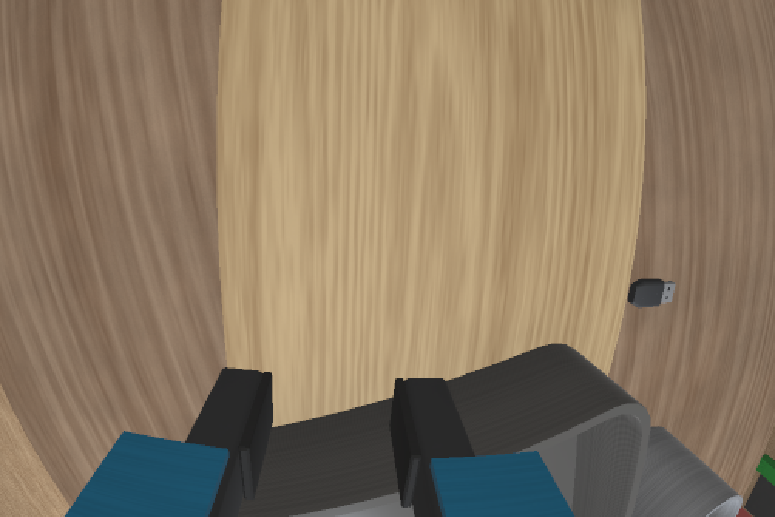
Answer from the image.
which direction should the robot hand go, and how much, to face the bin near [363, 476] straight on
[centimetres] 1.0 centimetres right; 6.4 centimetres down
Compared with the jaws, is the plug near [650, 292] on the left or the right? Right
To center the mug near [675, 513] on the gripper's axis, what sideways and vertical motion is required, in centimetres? 19.6 centimetres right; 13.2 centimetres down
